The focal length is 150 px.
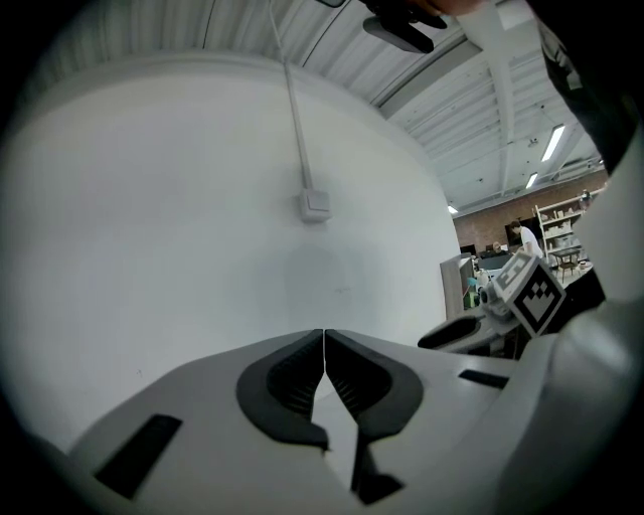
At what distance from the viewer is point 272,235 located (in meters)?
0.377

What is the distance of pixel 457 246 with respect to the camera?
1476 mm

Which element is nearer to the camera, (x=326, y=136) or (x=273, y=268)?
(x=273, y=268)

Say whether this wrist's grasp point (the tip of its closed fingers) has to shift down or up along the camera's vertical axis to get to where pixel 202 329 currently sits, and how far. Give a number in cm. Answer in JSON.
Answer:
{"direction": "down", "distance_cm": 10.2}

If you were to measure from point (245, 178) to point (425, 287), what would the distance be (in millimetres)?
987

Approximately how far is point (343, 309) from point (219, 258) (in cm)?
36.6

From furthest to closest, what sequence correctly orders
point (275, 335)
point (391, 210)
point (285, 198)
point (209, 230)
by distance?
point (391, 210)
point (285, 198)
point (275, 335)
point (209, 230)

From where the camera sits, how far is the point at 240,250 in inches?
13.03

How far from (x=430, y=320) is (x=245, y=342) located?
38.13 inches

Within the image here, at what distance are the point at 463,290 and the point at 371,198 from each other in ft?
3.627

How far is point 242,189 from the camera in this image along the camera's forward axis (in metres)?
0.352

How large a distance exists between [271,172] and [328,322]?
0.469m

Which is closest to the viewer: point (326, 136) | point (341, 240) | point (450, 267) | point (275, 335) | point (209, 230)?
point (209, 230)

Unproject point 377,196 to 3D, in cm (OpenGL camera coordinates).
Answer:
(25.8, 28.2, -66.3)

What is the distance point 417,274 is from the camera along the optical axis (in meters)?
0.743

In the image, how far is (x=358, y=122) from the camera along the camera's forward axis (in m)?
0.761

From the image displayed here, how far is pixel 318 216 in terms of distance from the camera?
0.419 meters

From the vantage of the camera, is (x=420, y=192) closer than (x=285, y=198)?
No

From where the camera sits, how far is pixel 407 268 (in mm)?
693

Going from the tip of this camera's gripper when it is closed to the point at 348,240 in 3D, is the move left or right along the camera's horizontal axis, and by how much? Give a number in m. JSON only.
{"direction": "right", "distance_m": 0.080}

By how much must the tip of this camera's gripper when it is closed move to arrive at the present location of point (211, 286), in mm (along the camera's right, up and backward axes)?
(-248, -11, -175)

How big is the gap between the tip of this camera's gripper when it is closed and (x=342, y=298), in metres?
0.360

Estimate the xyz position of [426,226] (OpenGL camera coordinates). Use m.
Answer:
(0.729, 0.211, -0.944)

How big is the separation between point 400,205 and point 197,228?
90.1cm

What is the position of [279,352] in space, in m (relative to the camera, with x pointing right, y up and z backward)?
(-0.023, -0.050, -0.070)

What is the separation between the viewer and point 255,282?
336mm

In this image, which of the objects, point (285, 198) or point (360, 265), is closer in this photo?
point (285, 198)
